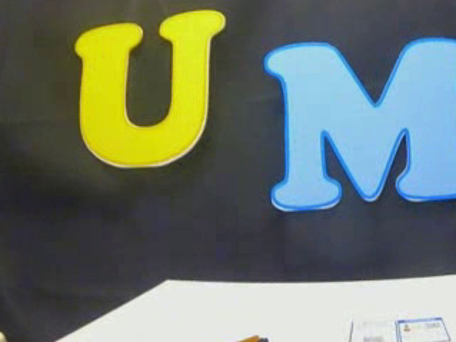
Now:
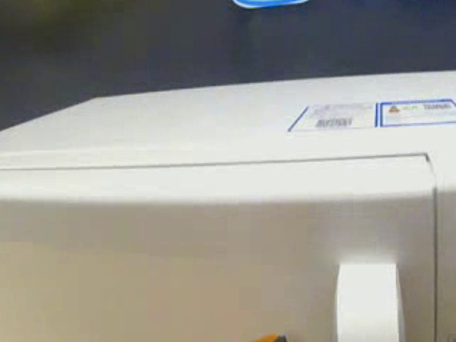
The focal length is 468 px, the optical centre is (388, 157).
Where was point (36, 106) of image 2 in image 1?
[98, 264]
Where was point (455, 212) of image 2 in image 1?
out of view
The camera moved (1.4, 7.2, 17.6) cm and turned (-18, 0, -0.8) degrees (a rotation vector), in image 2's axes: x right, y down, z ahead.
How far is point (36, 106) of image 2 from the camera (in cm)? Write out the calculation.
In image 1: (98, 264)
Lens distortion: too large to triangulate
Estimated depth ≈ 56.8 cm
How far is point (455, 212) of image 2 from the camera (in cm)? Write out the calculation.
In image 1: out of view, so can't triangulate
Estimated depth ≈ 14.1 cm
